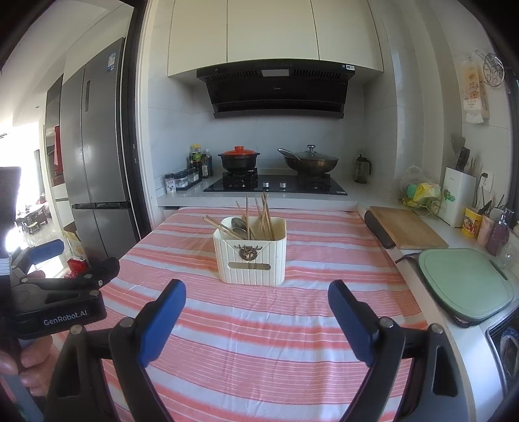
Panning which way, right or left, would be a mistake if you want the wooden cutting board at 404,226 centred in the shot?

Left.

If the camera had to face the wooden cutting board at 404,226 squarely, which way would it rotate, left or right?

Right.

